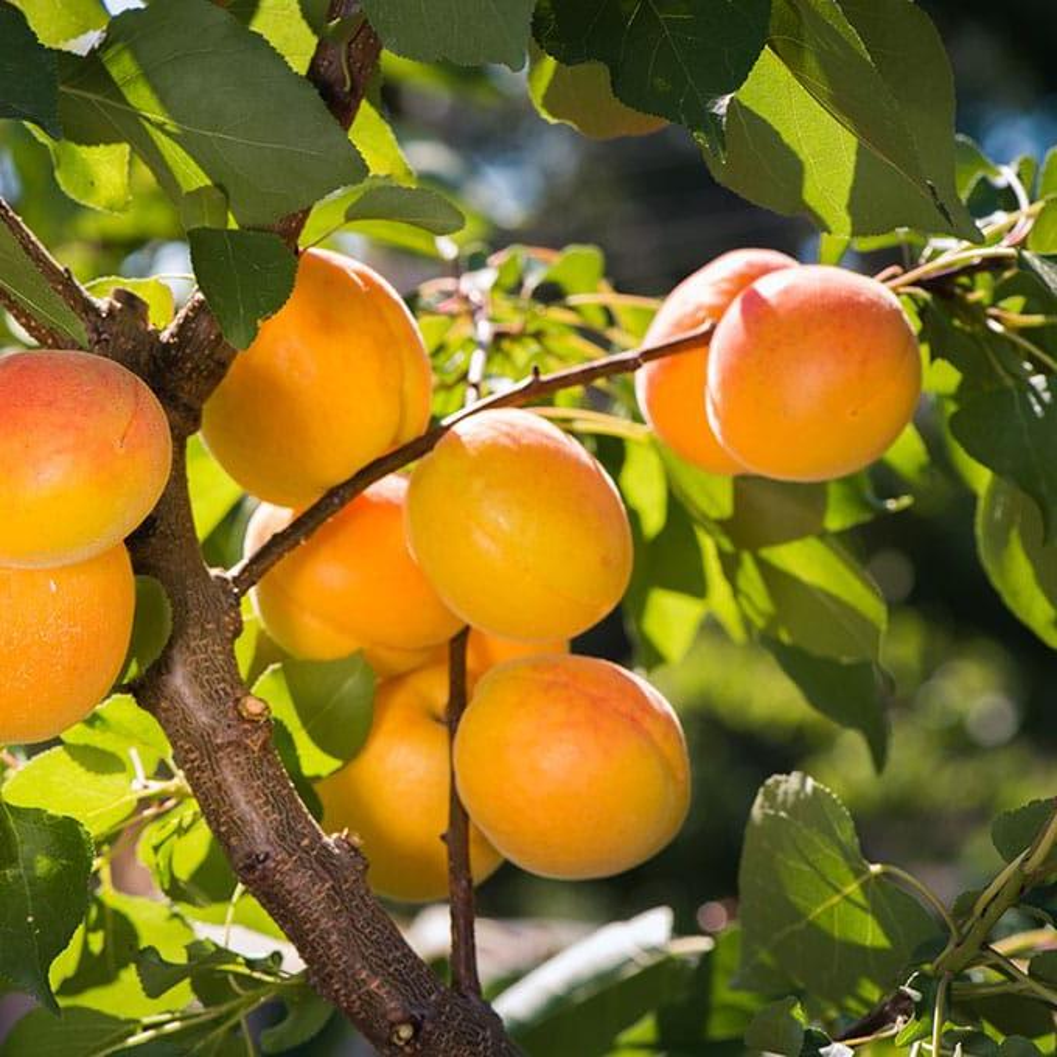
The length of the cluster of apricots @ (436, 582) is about 0.138m.
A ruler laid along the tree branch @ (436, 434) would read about 0.109m.
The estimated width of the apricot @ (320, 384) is 0.050m.
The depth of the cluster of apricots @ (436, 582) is 0.479m.
